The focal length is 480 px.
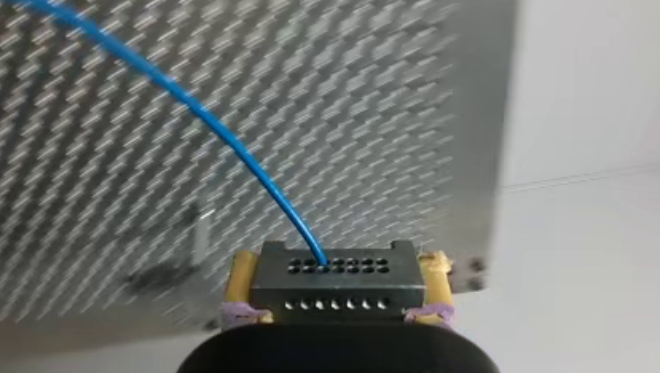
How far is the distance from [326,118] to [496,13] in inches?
5.10

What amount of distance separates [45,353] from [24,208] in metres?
0.20

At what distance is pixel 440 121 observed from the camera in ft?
1.16

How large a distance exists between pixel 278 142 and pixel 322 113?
0.04 metres

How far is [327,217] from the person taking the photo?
402 mm

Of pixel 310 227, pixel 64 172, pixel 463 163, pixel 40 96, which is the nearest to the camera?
pixel 40 96

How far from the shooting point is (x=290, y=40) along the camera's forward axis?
0.995ft

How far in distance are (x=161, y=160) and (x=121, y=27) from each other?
96 mm

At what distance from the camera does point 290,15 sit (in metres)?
0.29

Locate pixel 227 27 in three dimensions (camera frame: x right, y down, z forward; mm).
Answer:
(-62, -96, 294)

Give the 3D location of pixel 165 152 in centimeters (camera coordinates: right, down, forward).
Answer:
(-11.7, -2.4, 34.4)

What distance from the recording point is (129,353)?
49.3cm

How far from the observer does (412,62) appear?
322 mm

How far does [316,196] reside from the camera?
387mm

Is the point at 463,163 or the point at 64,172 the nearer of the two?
the point at 64,172

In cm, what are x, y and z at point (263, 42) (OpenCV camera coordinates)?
(-4.1, -8.9, 30.1)

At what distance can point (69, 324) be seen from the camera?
1.484ft

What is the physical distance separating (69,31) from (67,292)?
0.802 feet

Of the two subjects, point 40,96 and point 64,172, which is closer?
point 40,96

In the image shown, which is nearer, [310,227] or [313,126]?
[313,126]

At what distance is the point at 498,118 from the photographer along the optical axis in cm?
35.8

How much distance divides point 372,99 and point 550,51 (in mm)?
307

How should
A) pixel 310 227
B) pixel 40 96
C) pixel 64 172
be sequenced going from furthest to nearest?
pixel 310 227
pixel 64 172
pixel 40 96
